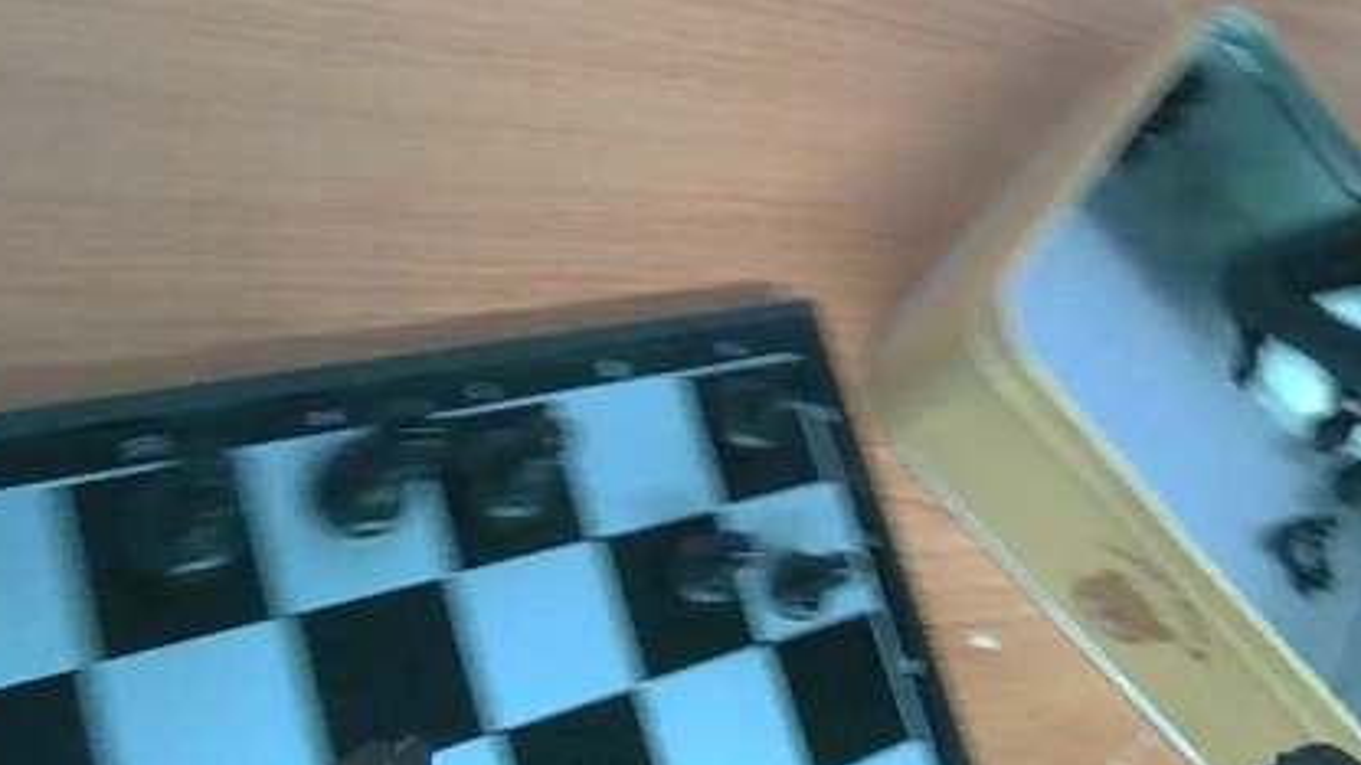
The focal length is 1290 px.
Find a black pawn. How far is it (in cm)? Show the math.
Pixel: (184, 514)
Opposite edges: (172, 470), (192, 580)
Size in pixels = √((192 − 172)² + (580 − 470)²) = 112 px
Physical size ≈ 2.1 cm
Distance = focal length × physical size ÷ size in pixels = 1290 × 2.1 ÷ 112 = 24.2 cm
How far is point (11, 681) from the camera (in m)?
0.21
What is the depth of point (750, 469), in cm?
29.7
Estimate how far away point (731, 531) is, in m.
0.29
